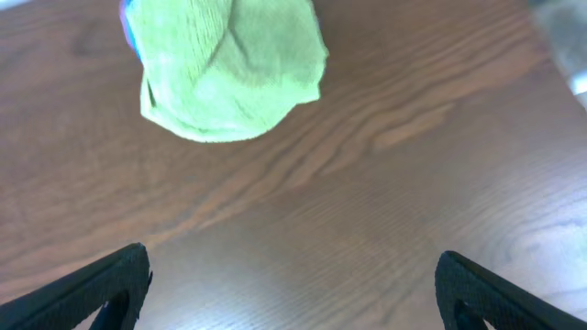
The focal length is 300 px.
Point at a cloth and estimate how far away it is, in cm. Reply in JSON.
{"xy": [233, 53], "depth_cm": 28.4}
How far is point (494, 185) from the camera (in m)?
0.347
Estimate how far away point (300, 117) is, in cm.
35.1
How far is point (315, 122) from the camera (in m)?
0.351
